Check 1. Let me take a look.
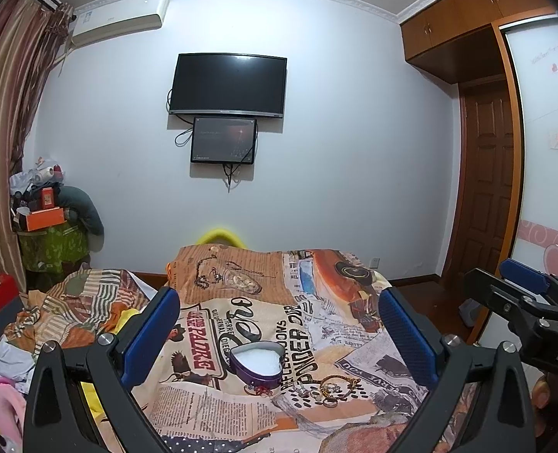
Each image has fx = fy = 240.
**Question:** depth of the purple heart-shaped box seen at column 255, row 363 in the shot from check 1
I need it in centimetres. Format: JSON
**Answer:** {"estimate_cm": 36.0}

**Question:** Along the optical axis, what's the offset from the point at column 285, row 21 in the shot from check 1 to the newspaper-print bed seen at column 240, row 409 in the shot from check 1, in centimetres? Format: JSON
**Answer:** {"estimate_cm": -101.6}

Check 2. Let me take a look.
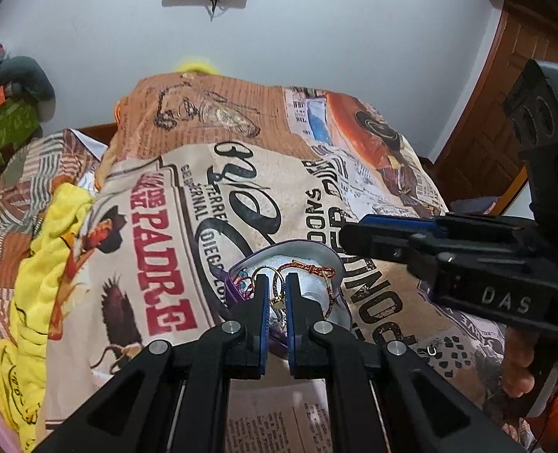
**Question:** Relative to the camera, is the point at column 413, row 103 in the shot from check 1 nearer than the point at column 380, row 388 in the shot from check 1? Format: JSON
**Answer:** {"estimate": false}

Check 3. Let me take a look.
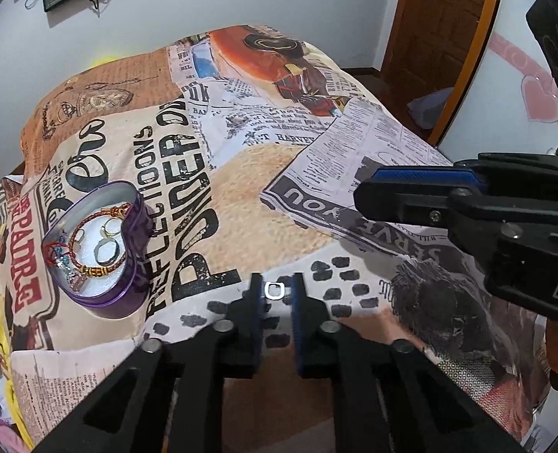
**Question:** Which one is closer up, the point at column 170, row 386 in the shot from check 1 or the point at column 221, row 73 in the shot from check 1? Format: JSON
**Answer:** {"estimate": "point at column 170, row 386 in the shot from check 1"}

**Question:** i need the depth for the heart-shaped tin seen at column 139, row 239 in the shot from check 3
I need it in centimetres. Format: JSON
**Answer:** {"estimate_cm": 15.3}

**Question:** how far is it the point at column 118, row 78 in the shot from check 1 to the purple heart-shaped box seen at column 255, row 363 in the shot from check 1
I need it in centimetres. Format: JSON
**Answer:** {"estimate_cm": 190.1}

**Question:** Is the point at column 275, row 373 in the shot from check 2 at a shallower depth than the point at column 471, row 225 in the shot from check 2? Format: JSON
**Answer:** {"estimate": false}

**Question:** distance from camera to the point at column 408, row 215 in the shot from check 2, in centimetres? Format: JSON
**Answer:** {"estimate_cm": 33.1}

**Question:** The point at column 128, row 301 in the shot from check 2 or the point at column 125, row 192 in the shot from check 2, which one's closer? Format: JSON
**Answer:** {"estimate": "point at column 128, row 301 in the shot from check 2"}

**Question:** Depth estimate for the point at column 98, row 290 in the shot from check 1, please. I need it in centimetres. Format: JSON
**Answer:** {"estimate_cm": 79.8}

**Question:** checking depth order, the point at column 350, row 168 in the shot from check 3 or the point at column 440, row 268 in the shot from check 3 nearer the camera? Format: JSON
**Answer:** {"estimate": "point at column 440, row 268 in the shot from check 3"}

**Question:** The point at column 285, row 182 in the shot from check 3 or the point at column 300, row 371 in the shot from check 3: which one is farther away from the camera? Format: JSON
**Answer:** {"estimate": "point at column 285, row 182 in the shot from check 3"}

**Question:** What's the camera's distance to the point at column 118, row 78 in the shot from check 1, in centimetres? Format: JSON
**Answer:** {"estimate_cm": 116.9}

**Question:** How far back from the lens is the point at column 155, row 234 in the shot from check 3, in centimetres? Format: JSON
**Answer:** {"estimate_cm": 17.3}

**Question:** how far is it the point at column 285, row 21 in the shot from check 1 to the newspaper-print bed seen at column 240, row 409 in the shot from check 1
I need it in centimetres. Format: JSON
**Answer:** {"estimate_cm": 207.7}

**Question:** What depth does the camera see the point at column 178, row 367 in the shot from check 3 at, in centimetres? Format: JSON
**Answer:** {"estimate_cm": 6.3}

